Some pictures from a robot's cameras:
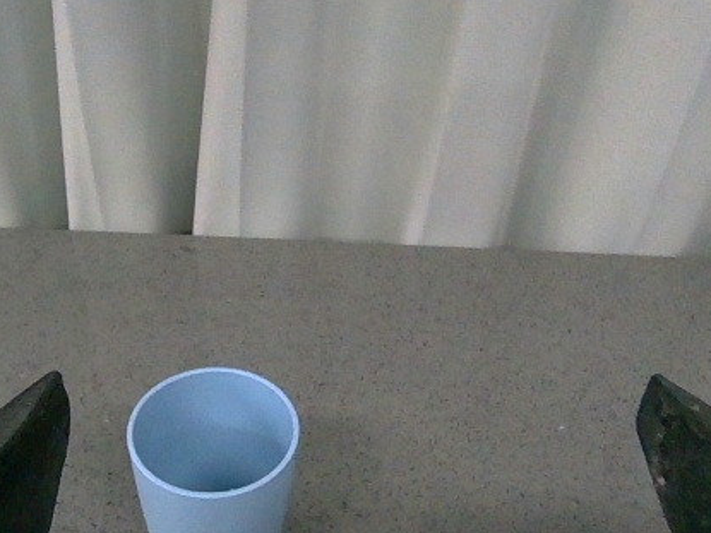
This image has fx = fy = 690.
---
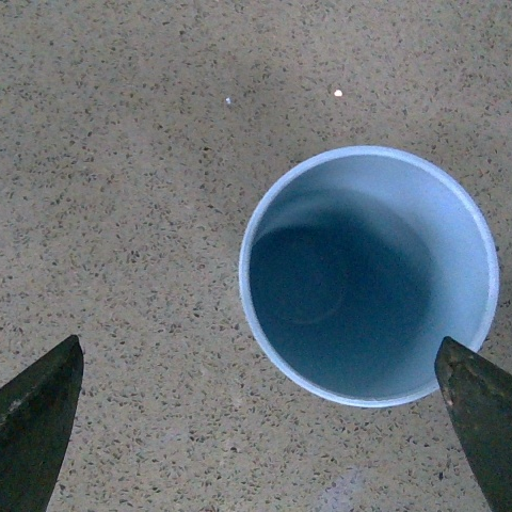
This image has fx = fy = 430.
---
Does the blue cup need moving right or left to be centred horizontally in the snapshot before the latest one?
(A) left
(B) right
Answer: B
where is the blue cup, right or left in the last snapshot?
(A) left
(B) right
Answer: B
